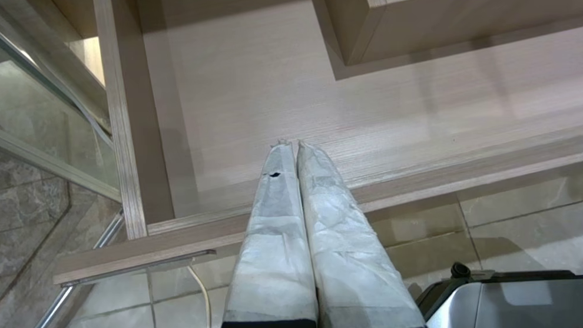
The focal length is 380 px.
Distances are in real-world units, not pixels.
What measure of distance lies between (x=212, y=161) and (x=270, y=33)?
0.611ft

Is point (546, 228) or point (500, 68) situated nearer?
point (500, 68)

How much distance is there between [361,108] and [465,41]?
0.168 meters

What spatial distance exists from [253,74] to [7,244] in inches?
20.94

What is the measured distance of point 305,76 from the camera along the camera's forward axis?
1.603 ft

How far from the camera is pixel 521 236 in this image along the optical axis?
2.332 feet

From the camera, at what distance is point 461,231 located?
70.7 centimetres

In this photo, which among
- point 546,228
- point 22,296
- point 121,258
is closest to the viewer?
point 121,258

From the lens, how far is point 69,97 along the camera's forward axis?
20.61 inches

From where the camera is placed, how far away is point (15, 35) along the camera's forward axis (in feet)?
1.343

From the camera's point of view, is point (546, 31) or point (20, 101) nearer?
point (20, 101)

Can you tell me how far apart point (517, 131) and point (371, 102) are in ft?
0.601

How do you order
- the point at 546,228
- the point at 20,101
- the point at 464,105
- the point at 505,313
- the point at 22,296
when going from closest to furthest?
1. the point at 20,101
2. the point at 505,313
3. the point at 464,105
4. the point at 22,296
5. the point at 546,228

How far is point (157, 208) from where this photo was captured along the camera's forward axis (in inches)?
14.23

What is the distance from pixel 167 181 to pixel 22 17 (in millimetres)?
242

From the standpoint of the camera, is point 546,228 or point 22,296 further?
point 546,228

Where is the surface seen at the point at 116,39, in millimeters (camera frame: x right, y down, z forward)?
(-168, -119, 355)

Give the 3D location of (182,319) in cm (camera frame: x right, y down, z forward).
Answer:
(-18.8, 26.9, 63.0)

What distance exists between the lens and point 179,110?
0.465m

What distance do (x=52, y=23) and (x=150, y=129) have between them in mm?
195

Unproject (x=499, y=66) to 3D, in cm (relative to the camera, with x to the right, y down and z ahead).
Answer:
(26.4, -12.4, 51.3)

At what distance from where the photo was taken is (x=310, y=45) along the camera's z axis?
0.500 meters

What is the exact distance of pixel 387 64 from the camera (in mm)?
501
